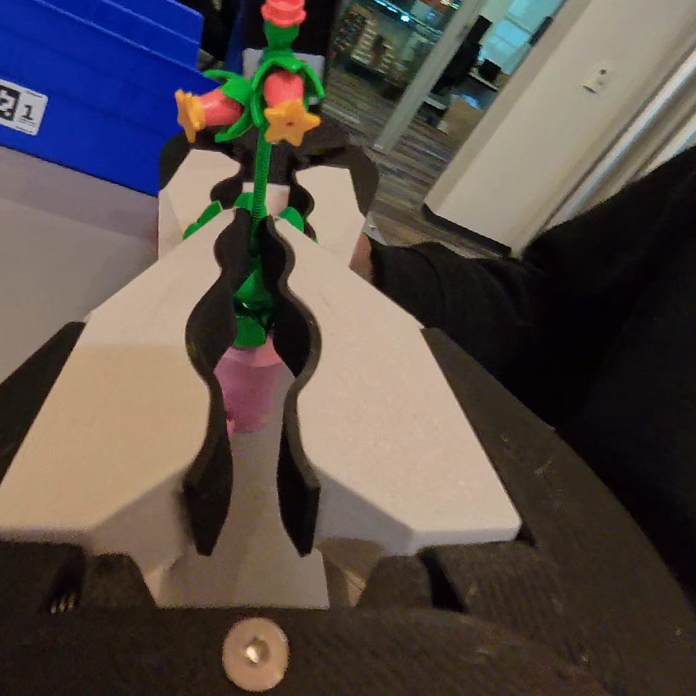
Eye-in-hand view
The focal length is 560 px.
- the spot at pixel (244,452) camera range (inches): 10.6
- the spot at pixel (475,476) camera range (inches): 3.0
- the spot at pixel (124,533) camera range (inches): 2.5
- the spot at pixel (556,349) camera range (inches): 16.4
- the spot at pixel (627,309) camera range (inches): 15.1
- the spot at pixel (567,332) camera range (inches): 16.2
